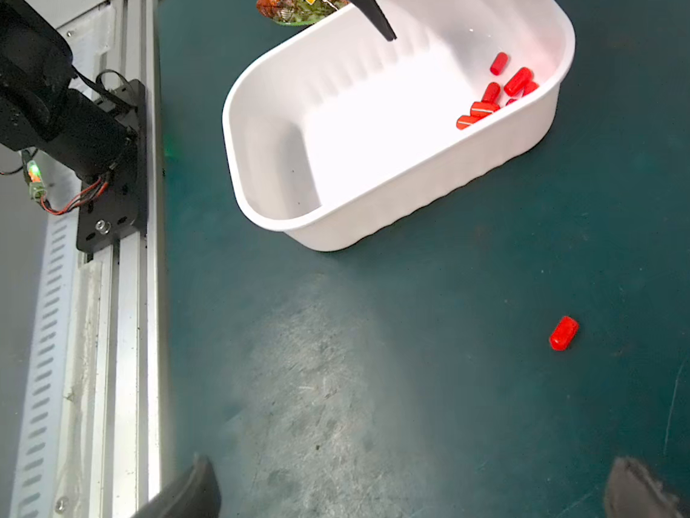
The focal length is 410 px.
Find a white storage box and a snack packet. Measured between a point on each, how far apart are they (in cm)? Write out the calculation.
White storage box: pixel (349, 147), depth ≈ 36.7 cm
Snack packet: pixel (297, 0), depth ≈ 40.8 cm
Offset in the image plane ≈ 15.8 cm
Depth offset = 40.8 − 36.7 = 4.1 cm
Total distance = √(offset in the image plane² + depth offset²) = √(15.8² + 4.1²) = 16.3 cm
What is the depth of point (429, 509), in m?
0.239
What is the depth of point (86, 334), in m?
0.360
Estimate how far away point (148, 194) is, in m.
0.405
